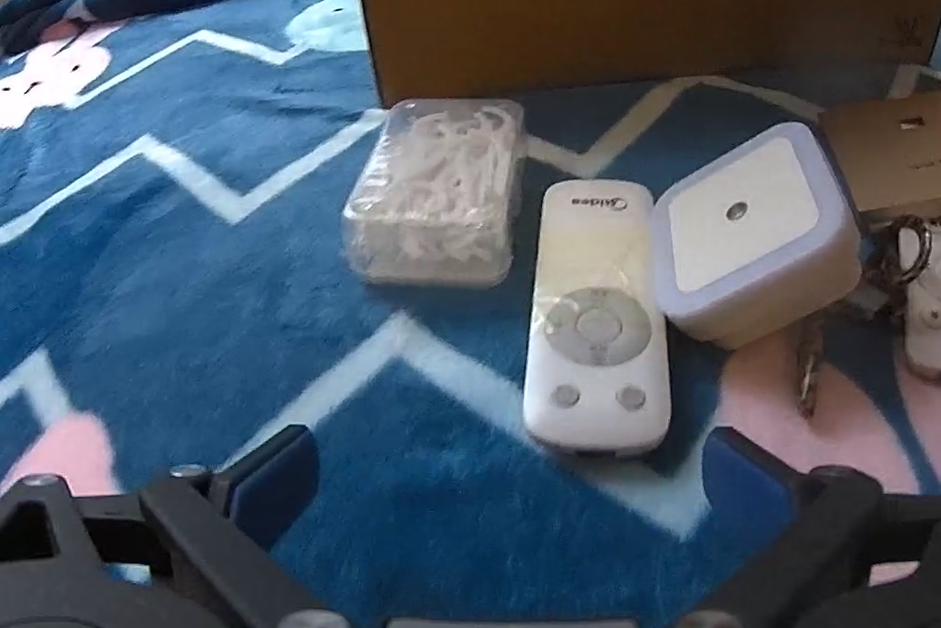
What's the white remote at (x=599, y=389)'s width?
4.1 centimeters

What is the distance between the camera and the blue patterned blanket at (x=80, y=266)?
26.0 centimeters

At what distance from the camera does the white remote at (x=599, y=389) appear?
18.6 centimeters

